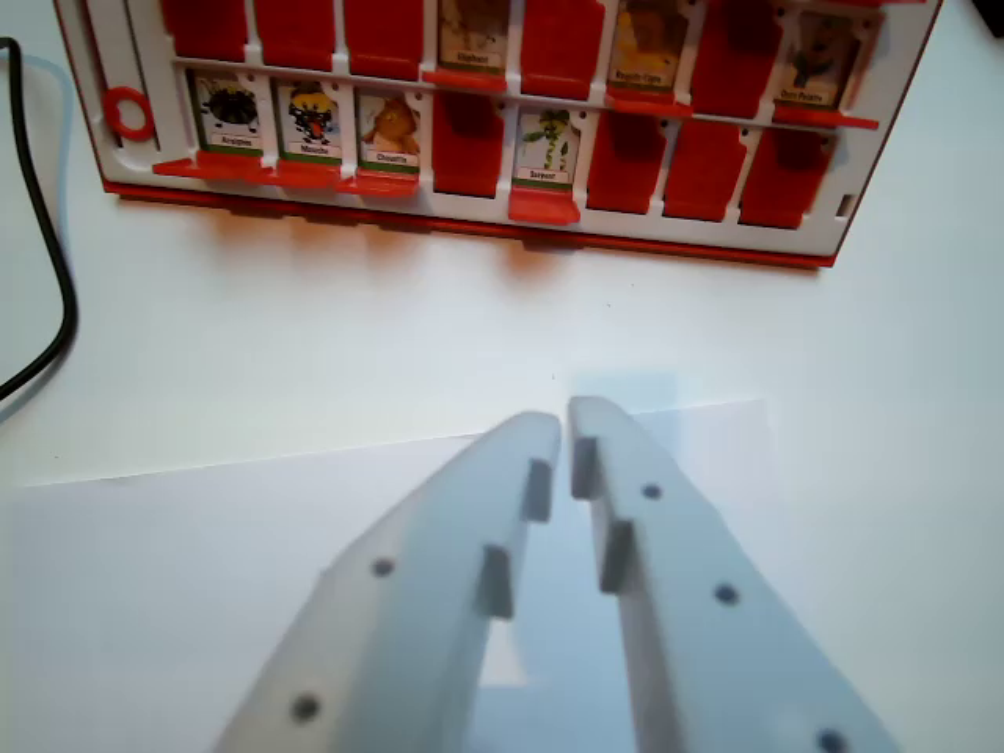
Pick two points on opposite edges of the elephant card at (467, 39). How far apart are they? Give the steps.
Actual size ~ 2.4 cm
Edge pixels: (440, 39), (507, 39)
Apparent size = 507 - 440 = 67 px
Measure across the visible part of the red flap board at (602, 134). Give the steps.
Actual size ~ 31.0 cm
Edge pixels: (90, 134), (890, 134)
Apparent size = 890 - 90 = 800 px
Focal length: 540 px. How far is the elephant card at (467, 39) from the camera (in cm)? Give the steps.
Depth = focal length * actual size / apparent size = 540 * 2.4 / 67 = 19.3 cm
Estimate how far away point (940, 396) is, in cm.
23.4
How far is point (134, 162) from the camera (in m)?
0.220
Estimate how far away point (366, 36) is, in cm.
19.4
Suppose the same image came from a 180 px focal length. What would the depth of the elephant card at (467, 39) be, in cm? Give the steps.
Depth = focal length * actual size / apparent size = 180 * 2.4 / 67 = 6.4 cm
